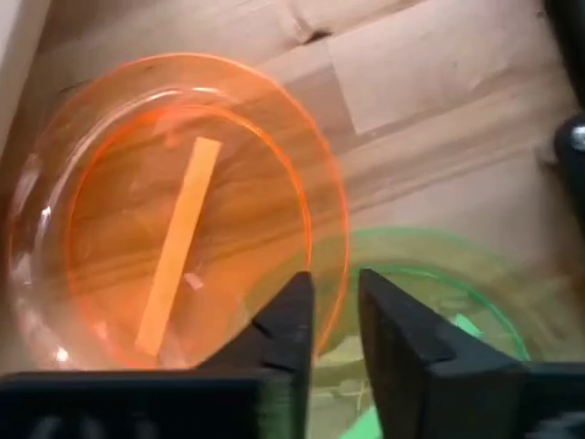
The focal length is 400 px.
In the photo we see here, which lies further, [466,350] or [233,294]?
[233,294]

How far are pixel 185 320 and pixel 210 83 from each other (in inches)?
4.38

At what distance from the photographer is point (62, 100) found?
19.4cm

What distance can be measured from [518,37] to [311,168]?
4.06 inches

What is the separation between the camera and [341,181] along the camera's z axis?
0.581ft

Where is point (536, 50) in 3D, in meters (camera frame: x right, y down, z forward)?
(0.102, -0.071, 0.163)

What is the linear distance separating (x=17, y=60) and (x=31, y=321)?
124 millimetres

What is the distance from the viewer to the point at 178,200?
0.614 ft

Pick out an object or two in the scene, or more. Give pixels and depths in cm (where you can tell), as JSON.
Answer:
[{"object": "orange plate", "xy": [121, 220], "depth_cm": 19.1}, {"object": "green plate", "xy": [451, 315]}]

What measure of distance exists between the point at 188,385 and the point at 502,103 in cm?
17.6

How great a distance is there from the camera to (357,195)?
176 millimetres

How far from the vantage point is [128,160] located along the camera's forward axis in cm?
19.0

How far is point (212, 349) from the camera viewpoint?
0.613ft

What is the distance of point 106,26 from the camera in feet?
0.623

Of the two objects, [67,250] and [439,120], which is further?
[67,250]

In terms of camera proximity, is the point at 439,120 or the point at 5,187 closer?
the point at 439,120

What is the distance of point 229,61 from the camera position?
0.182 m

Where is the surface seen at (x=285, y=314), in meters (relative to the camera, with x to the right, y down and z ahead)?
(-0.001, 0.019, 0.078)
